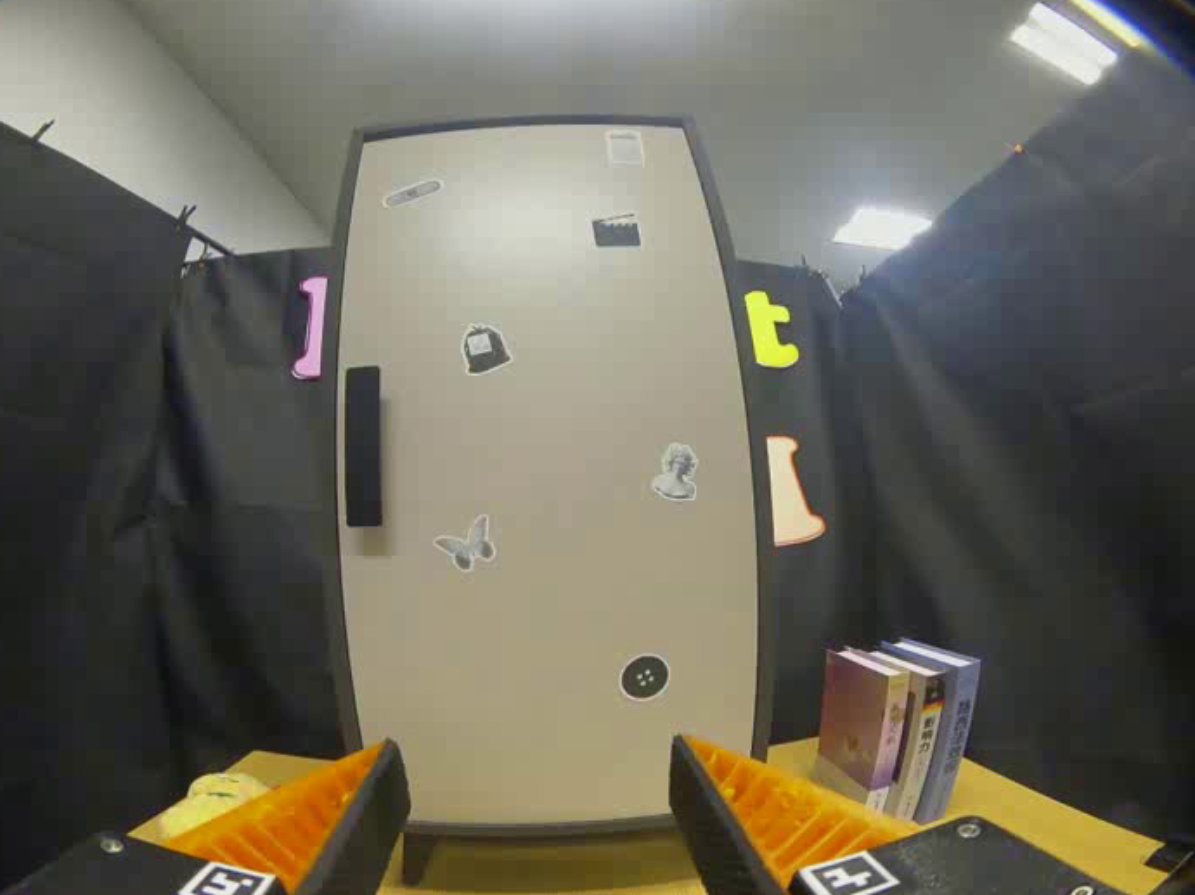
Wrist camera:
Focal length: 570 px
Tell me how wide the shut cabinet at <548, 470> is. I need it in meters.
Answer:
around 0.360 m
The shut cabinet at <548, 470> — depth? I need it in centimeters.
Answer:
around 43.5 cm
